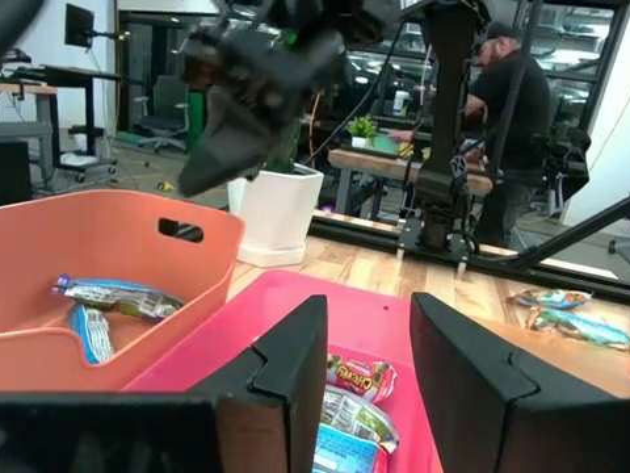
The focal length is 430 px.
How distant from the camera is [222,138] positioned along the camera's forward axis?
352 millimetres

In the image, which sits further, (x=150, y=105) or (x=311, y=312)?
(x=150, y=105)

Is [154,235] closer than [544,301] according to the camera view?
Yes

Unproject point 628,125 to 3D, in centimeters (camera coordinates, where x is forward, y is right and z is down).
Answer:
(366.8, 281.3, -99.7)

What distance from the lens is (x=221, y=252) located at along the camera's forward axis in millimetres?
459

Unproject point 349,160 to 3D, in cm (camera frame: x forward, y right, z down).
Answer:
(210.6, 17.4, -37.3)

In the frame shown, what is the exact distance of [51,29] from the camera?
397.3cm

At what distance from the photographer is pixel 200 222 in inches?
18.35

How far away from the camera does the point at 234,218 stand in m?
0.446

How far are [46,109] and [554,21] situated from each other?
4.510 m

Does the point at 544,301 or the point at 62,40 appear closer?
the point at 544,301

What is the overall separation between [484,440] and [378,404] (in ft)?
1.098

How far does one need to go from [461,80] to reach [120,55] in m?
5.146

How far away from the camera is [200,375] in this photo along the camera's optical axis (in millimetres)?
348

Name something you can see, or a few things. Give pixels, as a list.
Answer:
- person (530, 99)

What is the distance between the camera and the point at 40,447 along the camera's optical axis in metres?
0.037

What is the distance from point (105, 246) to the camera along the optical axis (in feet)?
1.621

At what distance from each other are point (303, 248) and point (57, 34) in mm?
4471
